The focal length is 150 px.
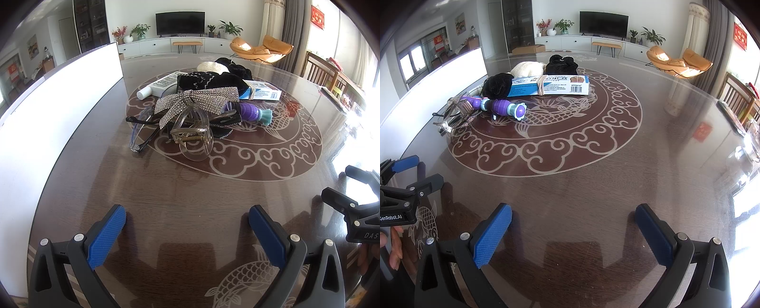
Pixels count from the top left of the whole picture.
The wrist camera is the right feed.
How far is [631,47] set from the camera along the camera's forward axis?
1768 mm

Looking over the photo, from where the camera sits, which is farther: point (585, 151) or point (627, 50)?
point (627, 50)

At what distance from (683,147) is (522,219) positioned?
0.687ft

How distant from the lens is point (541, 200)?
120mm

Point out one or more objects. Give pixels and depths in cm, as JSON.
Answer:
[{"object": "blue-and-white box", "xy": [551, 85], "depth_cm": 20.5}, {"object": "purple toy", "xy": [503, 107], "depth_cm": 16.9}]

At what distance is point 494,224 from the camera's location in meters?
0.079

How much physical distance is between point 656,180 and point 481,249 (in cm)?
15.6

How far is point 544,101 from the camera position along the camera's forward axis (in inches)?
8.31

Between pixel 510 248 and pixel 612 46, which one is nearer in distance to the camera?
pixel 510 248

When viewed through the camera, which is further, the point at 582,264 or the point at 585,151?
the point at 585,151

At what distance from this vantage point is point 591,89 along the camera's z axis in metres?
0.235

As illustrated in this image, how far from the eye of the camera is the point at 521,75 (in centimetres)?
22.4

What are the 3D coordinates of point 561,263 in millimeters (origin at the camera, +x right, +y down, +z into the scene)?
(-8, 75, 90)

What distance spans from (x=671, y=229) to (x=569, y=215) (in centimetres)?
7.8

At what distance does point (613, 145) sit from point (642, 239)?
0.101m

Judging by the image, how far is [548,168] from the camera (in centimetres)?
14.0

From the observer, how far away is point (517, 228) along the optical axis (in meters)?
0.105

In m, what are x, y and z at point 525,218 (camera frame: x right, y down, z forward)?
(-0.039, 0.046, 0.111)
